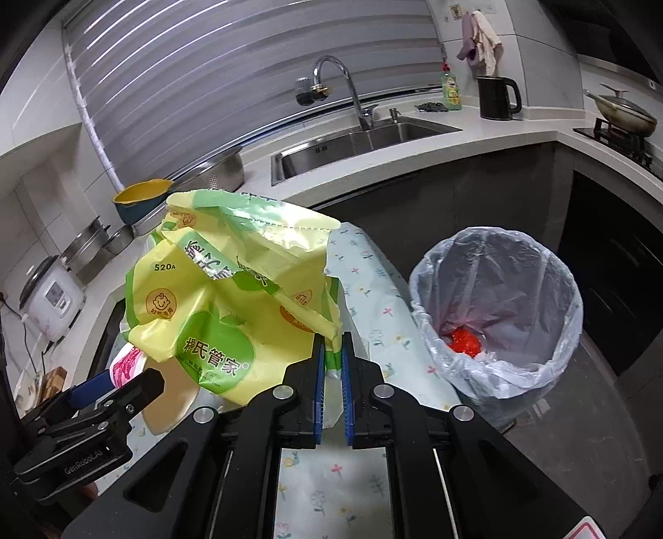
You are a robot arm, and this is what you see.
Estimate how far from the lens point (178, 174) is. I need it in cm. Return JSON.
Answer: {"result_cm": 91.2}
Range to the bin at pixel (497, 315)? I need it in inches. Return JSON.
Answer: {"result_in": 16.8}
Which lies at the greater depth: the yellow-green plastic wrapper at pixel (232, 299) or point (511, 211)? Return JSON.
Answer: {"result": "point (511, 211)"}
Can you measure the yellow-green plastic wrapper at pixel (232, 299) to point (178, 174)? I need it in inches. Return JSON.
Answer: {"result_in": 43.5}
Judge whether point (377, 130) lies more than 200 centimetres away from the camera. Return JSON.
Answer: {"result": false}
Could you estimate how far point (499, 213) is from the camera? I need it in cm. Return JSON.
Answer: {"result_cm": 68.6}
